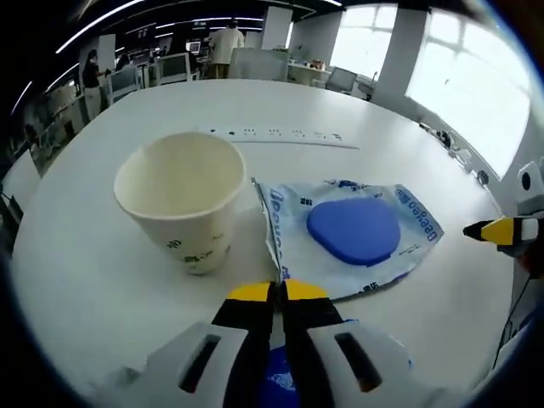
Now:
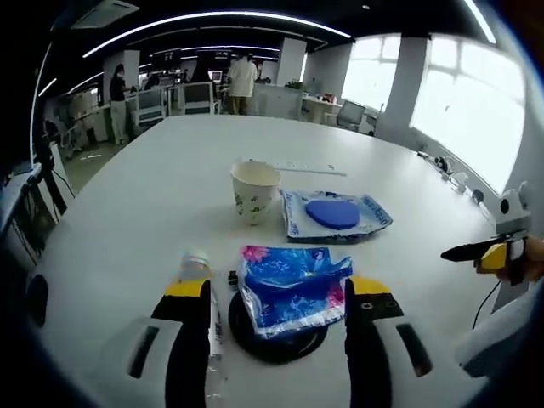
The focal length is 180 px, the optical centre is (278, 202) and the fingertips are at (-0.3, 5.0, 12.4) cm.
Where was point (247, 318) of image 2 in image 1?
out of view
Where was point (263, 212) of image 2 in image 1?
[214, 257]
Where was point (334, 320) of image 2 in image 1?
out of view
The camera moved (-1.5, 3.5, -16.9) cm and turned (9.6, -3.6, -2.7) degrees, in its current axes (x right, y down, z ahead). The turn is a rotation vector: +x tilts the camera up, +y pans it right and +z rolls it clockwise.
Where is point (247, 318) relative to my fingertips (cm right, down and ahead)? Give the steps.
In image 1: out of view, so can't triangulate
Depth by eye ≈ 15.3 cm
Right of the camera ≈ -3.1 cm
Down from the camera ≈ 11.7 cm
From the fingertips = (right, down, depth) - fingertips = (-3.1, 11.7, 15.3) - (-0.3, 5.0, 12.4) = (-2.8, 6.7, 2.9) cm
Between the fingers? no
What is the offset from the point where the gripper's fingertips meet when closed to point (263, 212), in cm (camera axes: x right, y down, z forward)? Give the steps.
In image 1: (214, 257)
Lens distortion: small
Corrected for the turn = (214, 257) rotated by (-9.6, 3.6, 2.7) degrees = (219, 287)
Parallax in y = 287 - 212 = 75 px
Pixels from centre = 287 - 202 = 85 px
Depth = (focal length * move down - pixels from centre * move ahead) / parallax = (180 * 3.5 - 85 * (-16.9)) / 75 = (630 - (-1436.5)) / 75 = 2066.5 / 75 = 27.6 cm
Right of the camera = (x - centre x) * depth / focal length = (263 - 278) * 27.6 / 180 = -2.3 cm
Down from the camera = (y - centre y) * depth / focal length = (212 - 202) * 27.6 / 180 = 1.5 cm
From the fingertips = (right, down, depth) - fingertips = (-2.3, 1.5, 27.6) - (-0.3, 5.0, 12.4) = (-2.0, -3.5, 15.2) cm
Between the fingers? no
